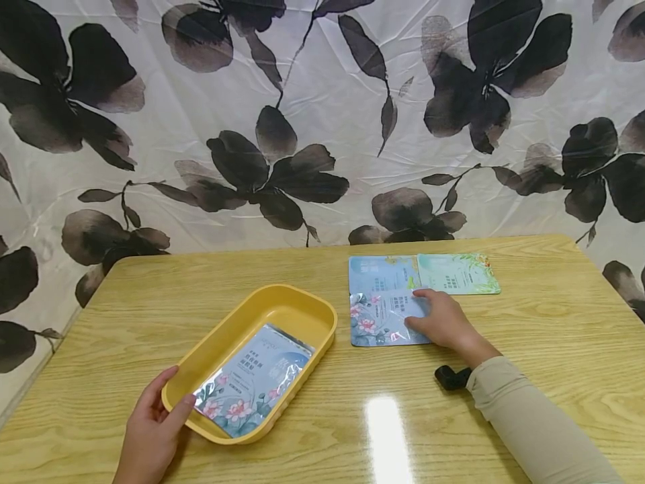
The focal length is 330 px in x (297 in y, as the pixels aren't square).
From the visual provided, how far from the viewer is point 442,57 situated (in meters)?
0.451

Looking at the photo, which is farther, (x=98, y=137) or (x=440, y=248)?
(x=440, y=248)

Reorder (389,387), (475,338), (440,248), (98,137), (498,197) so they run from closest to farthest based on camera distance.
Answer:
(475,338)
(389,387)
(98,137)
(498,197)
(440,248)

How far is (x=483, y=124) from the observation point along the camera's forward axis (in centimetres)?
51.3

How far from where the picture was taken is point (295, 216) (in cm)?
66.6

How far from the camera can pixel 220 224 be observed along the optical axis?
0.687m

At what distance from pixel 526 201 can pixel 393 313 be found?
1.260 feet

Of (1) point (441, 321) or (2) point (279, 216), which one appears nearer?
(1) point (441, 321)

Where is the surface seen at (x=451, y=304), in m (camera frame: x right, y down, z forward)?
(0.200, 0.109, 0.487)

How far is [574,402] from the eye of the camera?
16.99 inches

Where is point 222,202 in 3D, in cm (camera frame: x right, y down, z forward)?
(-18.5, -8.2, 64.6)

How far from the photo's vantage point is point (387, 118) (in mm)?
517

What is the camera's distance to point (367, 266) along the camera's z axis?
660mm

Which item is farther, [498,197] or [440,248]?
[440,248]

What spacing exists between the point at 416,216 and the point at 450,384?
0.356m

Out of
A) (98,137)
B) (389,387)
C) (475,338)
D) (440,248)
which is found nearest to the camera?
(475,338)

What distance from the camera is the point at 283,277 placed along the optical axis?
2.191ft

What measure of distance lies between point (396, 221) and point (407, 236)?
55 millimetres

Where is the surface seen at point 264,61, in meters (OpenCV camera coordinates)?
(-0.078, -0.277, 0.463)

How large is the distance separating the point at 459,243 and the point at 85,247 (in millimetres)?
759

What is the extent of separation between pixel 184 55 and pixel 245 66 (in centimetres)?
7.8

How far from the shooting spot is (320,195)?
2.049 feet

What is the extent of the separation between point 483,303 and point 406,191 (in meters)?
0.276
